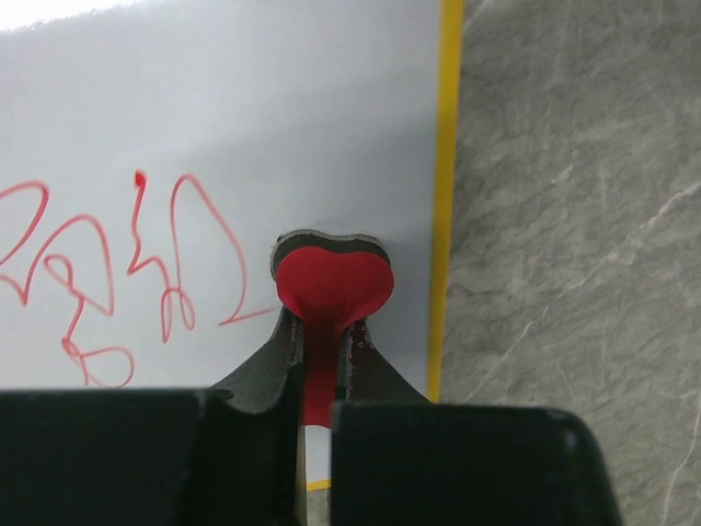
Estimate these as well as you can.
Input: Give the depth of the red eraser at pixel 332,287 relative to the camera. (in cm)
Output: Maybe 12.3 cm.
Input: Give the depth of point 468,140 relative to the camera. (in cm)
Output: Maybe 26.7 cm.
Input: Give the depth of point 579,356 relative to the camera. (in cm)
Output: Maybe 29.5 cm.
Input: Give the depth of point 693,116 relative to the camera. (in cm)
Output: Maybe 28.3 cm.
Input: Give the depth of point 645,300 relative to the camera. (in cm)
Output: Maybe 29.6 cm.
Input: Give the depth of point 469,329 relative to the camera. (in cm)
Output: Maybe 28.3 cm.
